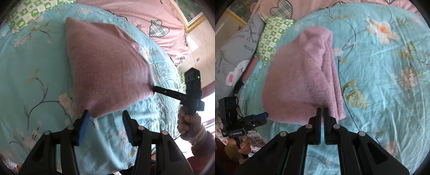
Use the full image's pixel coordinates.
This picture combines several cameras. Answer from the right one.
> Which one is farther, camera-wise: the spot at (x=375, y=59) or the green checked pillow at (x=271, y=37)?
the green checked pillow at (x=271, y=37)
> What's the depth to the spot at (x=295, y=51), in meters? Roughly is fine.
about 0.18 meters
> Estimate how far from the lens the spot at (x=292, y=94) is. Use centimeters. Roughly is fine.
about 14 centimeters
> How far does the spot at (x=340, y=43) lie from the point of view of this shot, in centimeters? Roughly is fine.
about 18 centimeters
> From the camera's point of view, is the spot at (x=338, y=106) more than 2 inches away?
yes
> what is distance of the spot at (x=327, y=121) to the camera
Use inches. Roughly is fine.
about 3 inches
